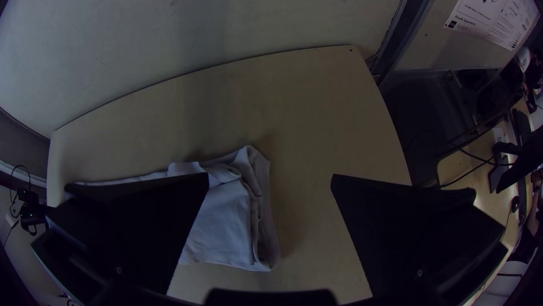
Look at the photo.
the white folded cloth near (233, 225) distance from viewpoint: 27 cm
